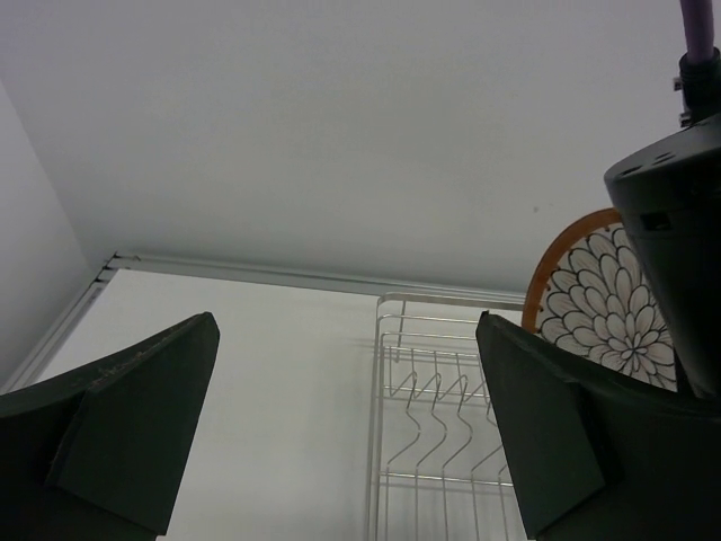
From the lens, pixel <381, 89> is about 57 centimetres away.
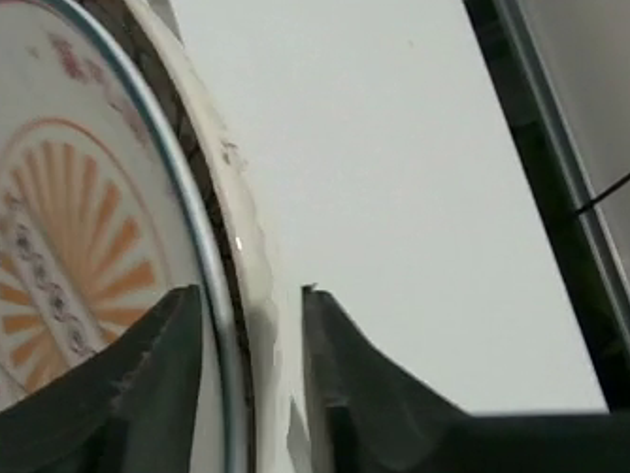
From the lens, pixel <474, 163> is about 58 centimetres away.
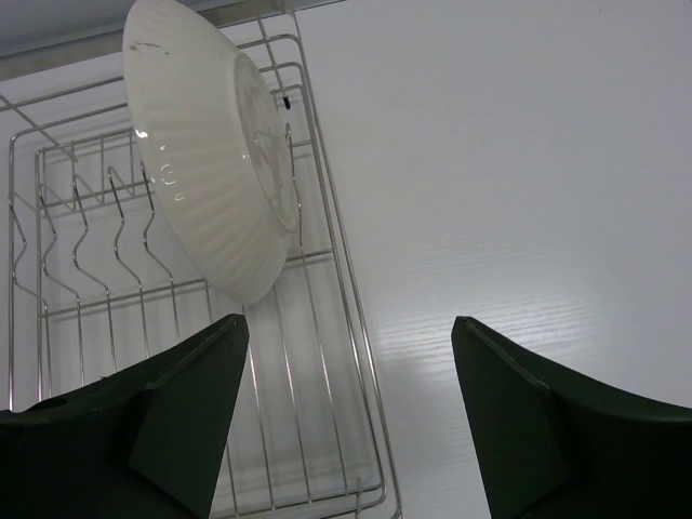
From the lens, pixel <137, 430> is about 8 centimetres away.
